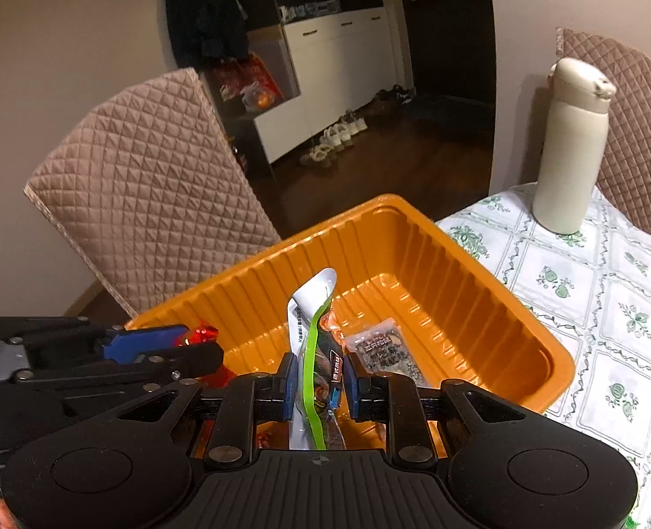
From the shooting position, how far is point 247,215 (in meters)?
0.757

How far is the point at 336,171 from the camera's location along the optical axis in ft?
6.222

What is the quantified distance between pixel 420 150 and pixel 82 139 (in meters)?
1.851

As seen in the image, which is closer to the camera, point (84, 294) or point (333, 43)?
point (84, 294)

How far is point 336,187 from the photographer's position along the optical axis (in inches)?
69.82

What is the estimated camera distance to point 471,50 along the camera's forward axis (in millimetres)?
1981

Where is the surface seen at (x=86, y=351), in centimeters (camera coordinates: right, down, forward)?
(-13.0, 4.6, 13.7)

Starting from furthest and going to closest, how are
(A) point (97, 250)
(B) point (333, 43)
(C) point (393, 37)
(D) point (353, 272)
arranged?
(C) point (393, 37) > (B) point (333, 43) > (A) point (97, 250) > (D) point (353, 272)

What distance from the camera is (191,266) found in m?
0.717

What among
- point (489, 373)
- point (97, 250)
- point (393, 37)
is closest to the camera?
point (489, 373)

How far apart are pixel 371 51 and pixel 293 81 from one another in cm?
87.7

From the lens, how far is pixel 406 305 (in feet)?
0.897

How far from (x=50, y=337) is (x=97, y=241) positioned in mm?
501

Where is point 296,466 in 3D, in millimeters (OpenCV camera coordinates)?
(-5, 38, 53)

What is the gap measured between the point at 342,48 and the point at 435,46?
92.8 cm

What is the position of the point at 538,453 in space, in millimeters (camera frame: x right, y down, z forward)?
(44, 38, 47)

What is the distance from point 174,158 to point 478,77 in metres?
2.540

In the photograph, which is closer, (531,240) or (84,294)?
(531,240)

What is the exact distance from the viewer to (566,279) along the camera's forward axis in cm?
25.1

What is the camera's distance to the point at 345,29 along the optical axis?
1.852 metres

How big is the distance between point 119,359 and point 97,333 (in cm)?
1.9

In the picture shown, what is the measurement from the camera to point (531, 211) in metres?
0.324

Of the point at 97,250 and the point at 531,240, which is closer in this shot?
the point at 531,240
